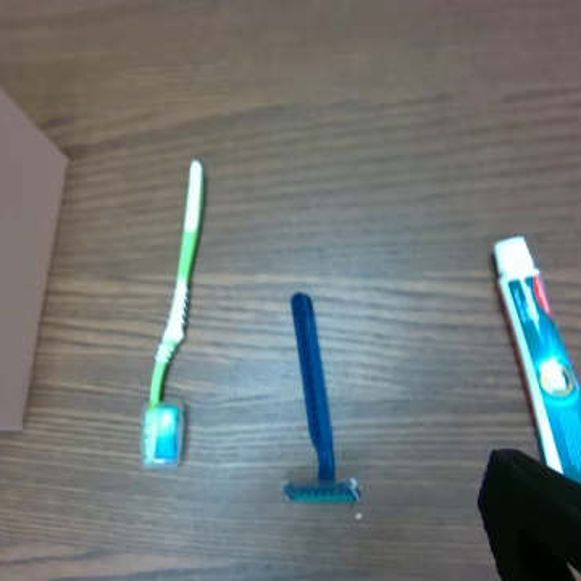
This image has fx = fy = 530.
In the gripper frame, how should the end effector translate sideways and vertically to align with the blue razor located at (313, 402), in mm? right: 49 mm and down: 108 mm
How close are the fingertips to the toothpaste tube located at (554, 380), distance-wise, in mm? around 236 mm
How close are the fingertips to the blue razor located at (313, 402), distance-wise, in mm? around 206 mm
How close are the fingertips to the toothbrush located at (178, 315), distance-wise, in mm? around 223 mm
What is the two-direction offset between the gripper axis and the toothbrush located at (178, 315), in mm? left: 29 mm and down: 75 mm
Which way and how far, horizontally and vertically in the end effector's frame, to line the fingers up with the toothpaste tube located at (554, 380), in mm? right: 165 mm and down: 80 mm
